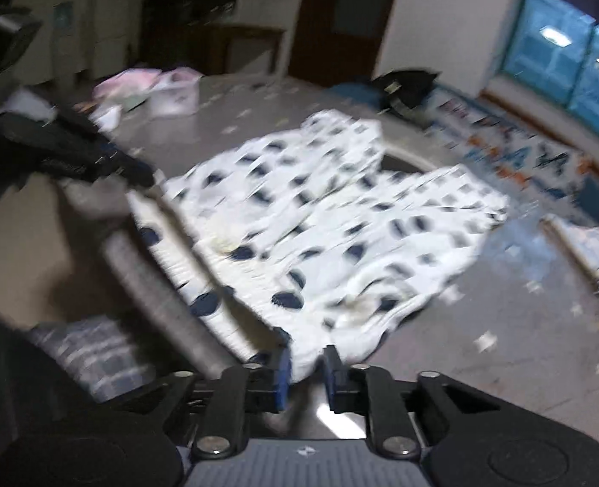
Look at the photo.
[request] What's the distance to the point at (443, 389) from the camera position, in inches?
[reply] ~3.1 inches
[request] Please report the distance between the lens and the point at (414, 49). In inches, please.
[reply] ~77.5 inches
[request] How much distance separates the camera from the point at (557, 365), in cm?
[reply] ~24.1 centimetres
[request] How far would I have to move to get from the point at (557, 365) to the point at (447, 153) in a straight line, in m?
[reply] ~0.530 metres
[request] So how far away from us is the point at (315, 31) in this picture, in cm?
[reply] ~254.8 centimetres
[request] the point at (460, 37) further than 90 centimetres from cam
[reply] yes
